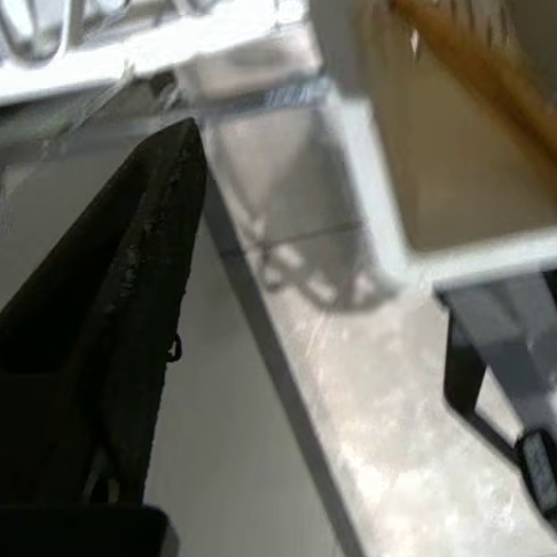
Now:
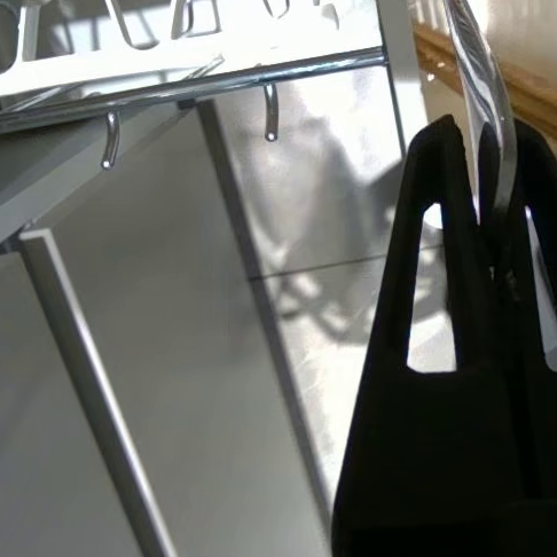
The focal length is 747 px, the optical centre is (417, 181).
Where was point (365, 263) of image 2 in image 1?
[350, 230]
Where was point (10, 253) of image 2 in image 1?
out of view
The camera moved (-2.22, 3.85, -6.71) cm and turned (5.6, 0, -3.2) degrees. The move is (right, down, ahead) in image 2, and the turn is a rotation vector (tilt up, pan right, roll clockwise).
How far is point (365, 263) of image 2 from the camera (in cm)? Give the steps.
In image 1: (350, 230)
Lens distortion: small
Without the rotation = (350, 230) rotated by (-5.6, 0, 3.2) degrees = (345, 300)
Shift in y = 300 - 263 = 37 px
Pixels from centre = 300 - 181 = 119 px
Depth = (focal length * move down - pixels from centre * move ahead) / shift = (747 * 3.85 - 119 * (-6.71)) / 37 = (2875.95 - (-798.49)) / 37 = 3674.44 / 37 = 99.3 cm
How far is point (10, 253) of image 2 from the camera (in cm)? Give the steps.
In image 1: out of view, so can't triangulate
Depth by eye ~ 46.3 cm
